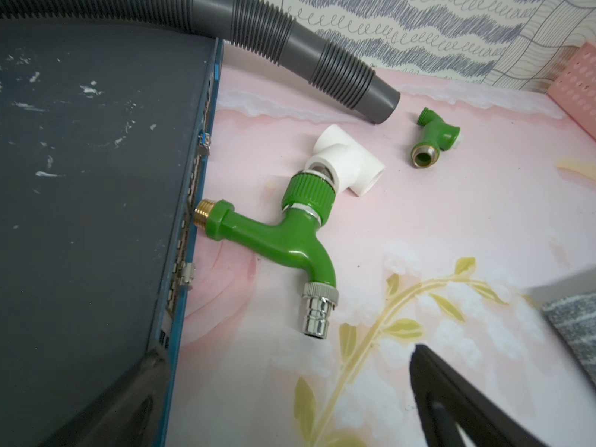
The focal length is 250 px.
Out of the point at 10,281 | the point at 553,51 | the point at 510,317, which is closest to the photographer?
the point at 10,281

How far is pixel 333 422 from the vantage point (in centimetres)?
14.1

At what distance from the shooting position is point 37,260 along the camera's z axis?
4.57 inches

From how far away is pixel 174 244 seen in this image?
134 millimetres

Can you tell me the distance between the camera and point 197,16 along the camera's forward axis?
0.25 metres

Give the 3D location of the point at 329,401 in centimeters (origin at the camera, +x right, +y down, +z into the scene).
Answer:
(1.8, 9.5, 14.6)

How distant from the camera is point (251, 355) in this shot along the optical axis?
0.493 ft

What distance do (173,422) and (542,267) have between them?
0.32 meters

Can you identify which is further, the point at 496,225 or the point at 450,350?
the point at 496,225

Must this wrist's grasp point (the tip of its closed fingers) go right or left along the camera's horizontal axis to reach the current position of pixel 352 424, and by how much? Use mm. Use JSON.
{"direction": "right", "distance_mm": 33}

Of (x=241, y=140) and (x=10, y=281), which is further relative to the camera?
(x=241, y=140)

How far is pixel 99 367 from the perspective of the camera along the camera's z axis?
101 mm

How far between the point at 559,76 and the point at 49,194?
75.6cm

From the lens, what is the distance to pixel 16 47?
0.20 m

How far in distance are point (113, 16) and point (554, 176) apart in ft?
1.77

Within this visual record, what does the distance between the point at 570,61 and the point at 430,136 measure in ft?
1.41

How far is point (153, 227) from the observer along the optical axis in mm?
137

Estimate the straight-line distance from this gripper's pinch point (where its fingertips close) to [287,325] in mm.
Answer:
69

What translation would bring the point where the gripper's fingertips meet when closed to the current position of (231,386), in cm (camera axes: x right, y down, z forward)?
(-3.4, 3.6, 4.4)

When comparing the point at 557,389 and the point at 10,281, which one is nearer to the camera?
the point at 10,281

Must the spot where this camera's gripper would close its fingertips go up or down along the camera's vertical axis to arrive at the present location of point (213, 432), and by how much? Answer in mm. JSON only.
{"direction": "down", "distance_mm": 51}

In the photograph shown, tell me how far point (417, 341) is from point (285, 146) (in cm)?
19.9

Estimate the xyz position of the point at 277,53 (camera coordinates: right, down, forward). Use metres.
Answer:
(-0.023, -0.174, 0.268)

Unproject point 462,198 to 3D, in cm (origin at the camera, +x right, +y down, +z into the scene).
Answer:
(17.5, -2.5, 27.2)

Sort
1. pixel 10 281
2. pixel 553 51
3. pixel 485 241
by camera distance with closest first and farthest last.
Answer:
pixel 10 281, pixel 485 241, pixel 553 51

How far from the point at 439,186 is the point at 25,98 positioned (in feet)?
1.20

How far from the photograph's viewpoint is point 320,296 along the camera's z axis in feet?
0.51
